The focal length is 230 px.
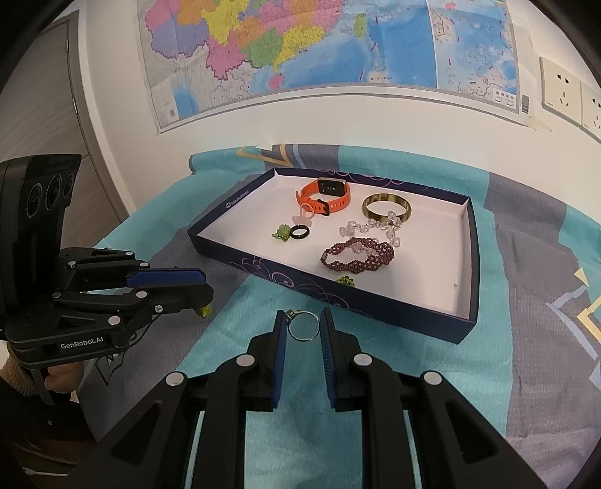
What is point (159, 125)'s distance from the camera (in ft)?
1.82

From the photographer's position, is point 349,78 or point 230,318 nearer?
point 230,318

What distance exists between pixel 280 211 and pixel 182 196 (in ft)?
0.86

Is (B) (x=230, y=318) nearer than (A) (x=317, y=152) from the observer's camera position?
Yes

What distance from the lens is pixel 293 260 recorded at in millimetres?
230

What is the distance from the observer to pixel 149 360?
0.538 ft

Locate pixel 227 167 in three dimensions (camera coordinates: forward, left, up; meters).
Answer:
(0.500, 0.179, 0.222)

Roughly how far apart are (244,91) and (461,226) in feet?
1.50

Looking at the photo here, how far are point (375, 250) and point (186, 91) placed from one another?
603 mm

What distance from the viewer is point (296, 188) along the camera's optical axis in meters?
0.34

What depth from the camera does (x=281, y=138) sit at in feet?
1.35

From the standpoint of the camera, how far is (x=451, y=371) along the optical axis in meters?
0.12

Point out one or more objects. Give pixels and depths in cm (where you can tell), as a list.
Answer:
- navy tray [334, 297]: 17.5 cm
- thin silver ring [303, 326]

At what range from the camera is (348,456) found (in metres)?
0.10

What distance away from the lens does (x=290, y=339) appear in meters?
0.17

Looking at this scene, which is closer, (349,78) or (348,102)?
(349,78)

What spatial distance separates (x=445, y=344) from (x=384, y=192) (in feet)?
0.69

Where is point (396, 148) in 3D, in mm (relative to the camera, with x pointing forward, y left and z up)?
(318, -153, 181)
